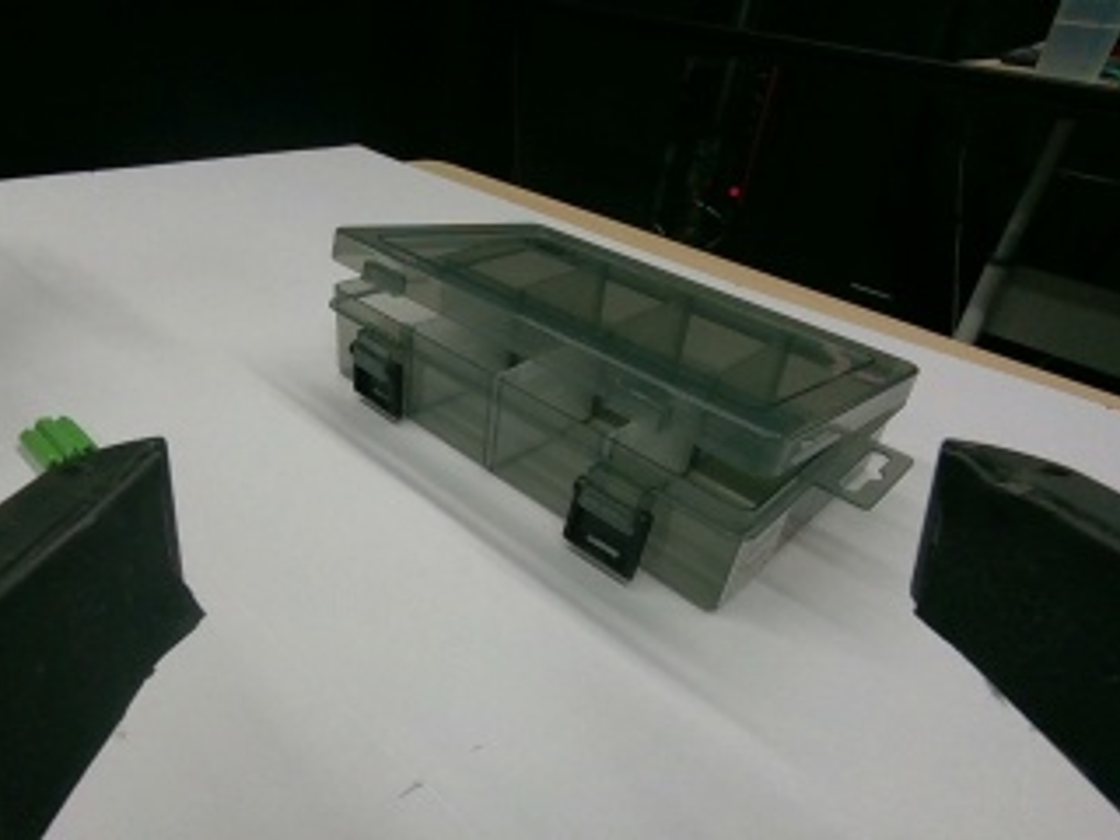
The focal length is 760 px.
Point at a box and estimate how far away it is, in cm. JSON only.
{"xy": [617, 397], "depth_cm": 22.5}
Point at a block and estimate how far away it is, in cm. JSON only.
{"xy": [57, 439], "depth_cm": 27.0}
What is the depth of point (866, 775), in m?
0.190
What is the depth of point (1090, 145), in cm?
139.4
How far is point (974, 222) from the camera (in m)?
1.590
